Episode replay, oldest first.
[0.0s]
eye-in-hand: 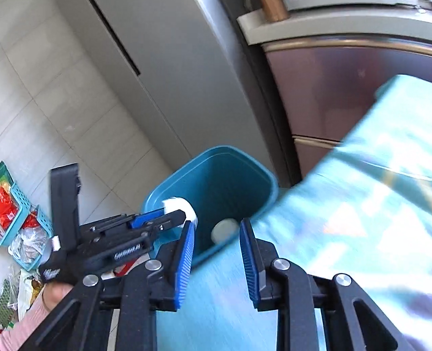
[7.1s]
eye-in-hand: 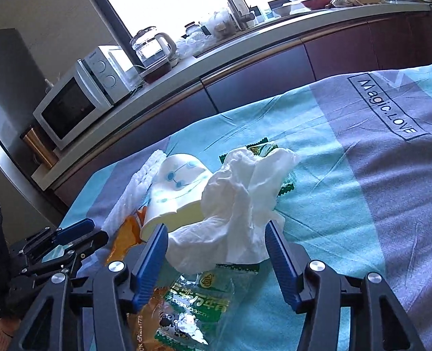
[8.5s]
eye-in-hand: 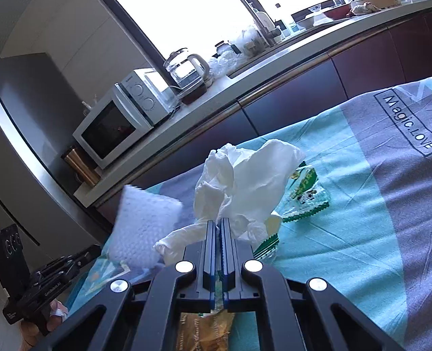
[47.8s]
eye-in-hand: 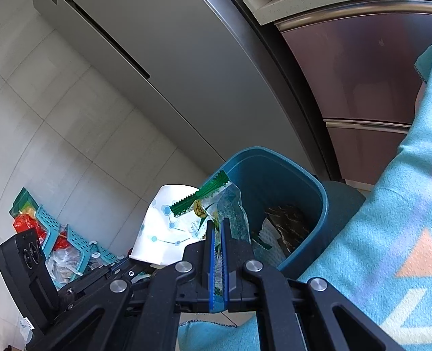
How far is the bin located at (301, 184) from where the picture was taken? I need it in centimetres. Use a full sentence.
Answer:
Along the camera's viewing axis, the bin located at (301, 184) is 23.7 centimetres out.
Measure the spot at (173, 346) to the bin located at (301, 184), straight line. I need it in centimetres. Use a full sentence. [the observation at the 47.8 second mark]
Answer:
The actual distance between the spot at (173, 346) and the bin located at (301, 184) is close to 22.7 centimetres.
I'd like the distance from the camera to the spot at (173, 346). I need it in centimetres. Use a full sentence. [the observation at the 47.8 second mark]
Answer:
Relative to the camera, the spot at (173, 346) sits at a depth of 4.8 centimetres.
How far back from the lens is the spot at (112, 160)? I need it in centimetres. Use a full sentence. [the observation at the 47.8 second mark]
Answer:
The image puts the spot at (112, 160) at a depth of 115.3 centimetres.
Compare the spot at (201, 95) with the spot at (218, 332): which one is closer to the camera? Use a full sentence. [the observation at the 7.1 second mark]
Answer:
Of the spot at (201, 95) and the spot at (218, 332), the one in front from the camera's view is the spot at (218, 332).
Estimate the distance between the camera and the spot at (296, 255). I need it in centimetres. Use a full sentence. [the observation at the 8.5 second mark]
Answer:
The range from the camera to the spot at (296, 255) is 17.4 centimetres.
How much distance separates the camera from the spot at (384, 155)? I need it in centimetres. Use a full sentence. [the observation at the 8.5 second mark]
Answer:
The spot at (384, 155) has a depth from the camera of 17.7 centimetres.
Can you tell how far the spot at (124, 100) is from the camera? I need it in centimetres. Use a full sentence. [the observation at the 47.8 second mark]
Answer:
The range from the camera to the spot at (124, 100) is 112.6 centimetres.
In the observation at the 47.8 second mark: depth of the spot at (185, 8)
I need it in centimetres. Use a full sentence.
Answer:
Seen from the camera, the spot at (185, 8) lies at a depth of 36.2 centimetres.
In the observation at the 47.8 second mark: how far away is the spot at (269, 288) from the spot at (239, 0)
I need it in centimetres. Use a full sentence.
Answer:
The straight-line distance between the spot at (239, 0) and the spot at (269, 288) is 55.4 centimetres.
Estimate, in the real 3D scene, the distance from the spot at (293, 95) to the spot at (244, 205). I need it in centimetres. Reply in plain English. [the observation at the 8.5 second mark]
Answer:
Straight-line distance, the spot at (293, 95) to the spot at (244, 205): 55.2 centimetres.
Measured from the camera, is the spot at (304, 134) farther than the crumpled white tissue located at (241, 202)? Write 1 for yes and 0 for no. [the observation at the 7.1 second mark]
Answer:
1
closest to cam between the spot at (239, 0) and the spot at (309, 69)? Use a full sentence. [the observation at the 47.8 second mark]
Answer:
Between the spot at (239, 0) and the spot at (309, 69), the one that comes first in depth is the spot at (239, 0).
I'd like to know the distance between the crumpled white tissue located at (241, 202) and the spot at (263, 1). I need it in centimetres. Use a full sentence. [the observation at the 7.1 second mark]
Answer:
From the crumpled white tissue located at (241, 202) to the spot at (263, 1) it is 121.2 centimetres.
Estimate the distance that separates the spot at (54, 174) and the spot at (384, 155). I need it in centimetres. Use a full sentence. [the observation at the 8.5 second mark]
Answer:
Between the spot at (54, 174) and the spot at (384, 155), the distance is 104.3 centimetres.
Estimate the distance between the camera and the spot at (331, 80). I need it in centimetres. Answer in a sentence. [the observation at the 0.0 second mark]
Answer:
The distance between the camera and the spot at (331, 80) comes out to 42.5 centimetres.
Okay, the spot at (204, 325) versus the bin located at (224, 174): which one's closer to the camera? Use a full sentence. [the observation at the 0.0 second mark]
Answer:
Weighing the spot at (204, 325) against the bin located at (224, 174) for camera distance, the nearer is the spot at (204, 325).
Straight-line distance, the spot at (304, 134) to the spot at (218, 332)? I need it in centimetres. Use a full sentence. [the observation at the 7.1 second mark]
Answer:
The distance from the spot at (304, 134) to the spot at (218, 332) is 21.1 centimetres.
